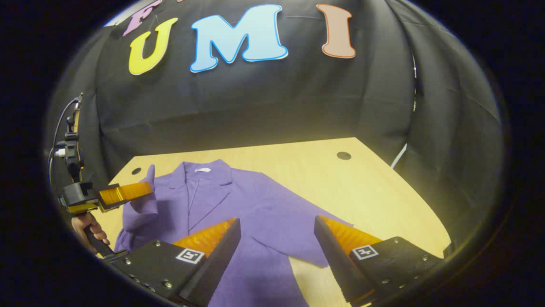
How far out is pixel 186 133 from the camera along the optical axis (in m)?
0.557

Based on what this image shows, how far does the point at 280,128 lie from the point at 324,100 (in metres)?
0.210

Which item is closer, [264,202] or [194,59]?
[264,202]

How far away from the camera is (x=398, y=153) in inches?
21.81

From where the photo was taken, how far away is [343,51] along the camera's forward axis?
402 millimetres

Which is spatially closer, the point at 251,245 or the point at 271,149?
the point at 251,245

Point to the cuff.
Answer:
(142, 198)

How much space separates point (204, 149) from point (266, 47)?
506 mm

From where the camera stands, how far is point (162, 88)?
1.473ft

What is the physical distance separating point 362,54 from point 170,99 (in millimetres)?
793

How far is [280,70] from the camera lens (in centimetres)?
45.0

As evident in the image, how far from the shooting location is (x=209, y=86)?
470 millimetres

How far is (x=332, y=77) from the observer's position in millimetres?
472

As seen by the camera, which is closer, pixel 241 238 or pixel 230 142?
pixel 241 238

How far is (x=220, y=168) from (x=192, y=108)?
11.48 inches

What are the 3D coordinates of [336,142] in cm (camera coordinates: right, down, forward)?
(25.7, -4.7, 58.2)

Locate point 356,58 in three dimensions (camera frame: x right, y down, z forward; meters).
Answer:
(0.323, -0.414, 0.419)

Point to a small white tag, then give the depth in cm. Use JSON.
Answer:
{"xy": [202, 169], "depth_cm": 45.1}

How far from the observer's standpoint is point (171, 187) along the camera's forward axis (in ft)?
1.228
